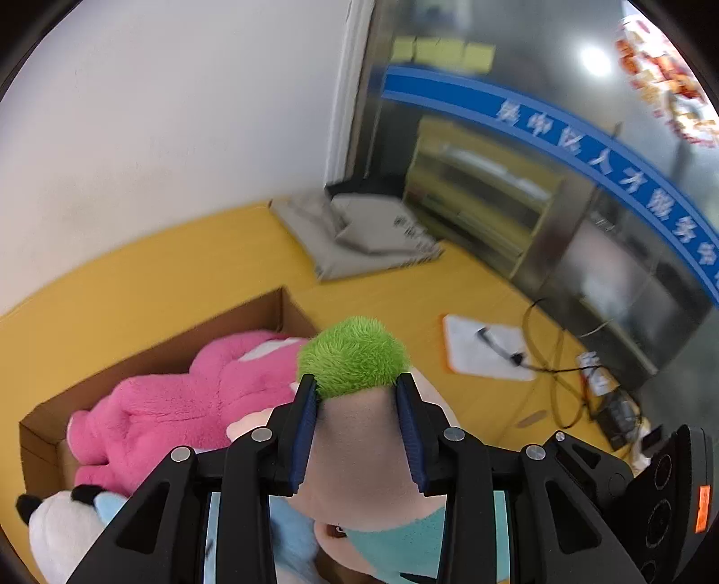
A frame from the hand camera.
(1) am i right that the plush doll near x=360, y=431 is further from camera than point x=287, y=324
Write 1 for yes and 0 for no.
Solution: 0
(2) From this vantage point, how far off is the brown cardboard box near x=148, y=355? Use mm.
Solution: Looks like 247 mm.
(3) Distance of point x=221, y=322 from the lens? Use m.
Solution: Maybe 0.303 m.
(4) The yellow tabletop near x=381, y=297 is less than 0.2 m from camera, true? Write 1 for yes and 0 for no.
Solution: 0
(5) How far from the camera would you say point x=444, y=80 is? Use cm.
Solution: Close to 49.1 cm.
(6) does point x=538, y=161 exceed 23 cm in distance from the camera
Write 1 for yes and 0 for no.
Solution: 1
